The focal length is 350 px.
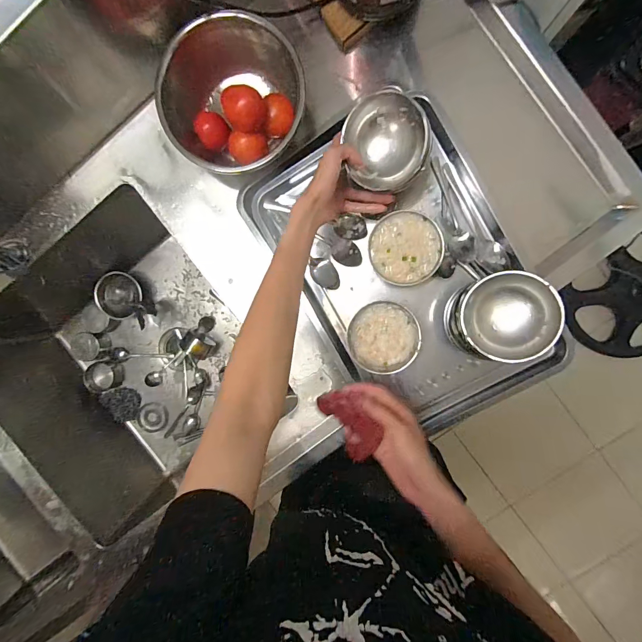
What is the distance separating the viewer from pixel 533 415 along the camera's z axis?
1.67m

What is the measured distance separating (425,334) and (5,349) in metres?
0.94

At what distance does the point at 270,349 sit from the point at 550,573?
182.3 centimetres

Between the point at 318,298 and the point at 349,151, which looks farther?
the point at 318,298

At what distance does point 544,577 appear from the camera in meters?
1.48

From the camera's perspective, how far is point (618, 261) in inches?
51.07

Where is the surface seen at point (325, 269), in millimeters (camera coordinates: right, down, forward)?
(8, -85, 585)

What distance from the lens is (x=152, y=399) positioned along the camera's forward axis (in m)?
0.98

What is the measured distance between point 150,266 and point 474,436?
1743mm

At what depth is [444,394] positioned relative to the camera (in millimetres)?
573

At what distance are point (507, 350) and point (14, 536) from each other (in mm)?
1613

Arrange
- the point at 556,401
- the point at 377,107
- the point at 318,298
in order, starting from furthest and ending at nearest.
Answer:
1. the point at 556,401
2. the point at 318,298
3. the point at 377,107

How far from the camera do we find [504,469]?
1.83 metres

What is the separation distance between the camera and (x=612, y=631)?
66.37 inches

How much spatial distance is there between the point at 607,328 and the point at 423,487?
1396mm

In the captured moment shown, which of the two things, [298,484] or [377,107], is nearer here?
[377,107]

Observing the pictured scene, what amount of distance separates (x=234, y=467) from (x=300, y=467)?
1.219 ft

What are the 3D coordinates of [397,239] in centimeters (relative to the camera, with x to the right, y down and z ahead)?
(11.4, -12.2, 52.7)

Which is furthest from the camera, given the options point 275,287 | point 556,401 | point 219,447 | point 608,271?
point 556,401

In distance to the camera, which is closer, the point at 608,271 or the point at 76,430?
the point at 76,430

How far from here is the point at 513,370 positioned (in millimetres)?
559

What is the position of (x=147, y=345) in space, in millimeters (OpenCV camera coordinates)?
(-466, 66, 950)

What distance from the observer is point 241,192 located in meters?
0.59
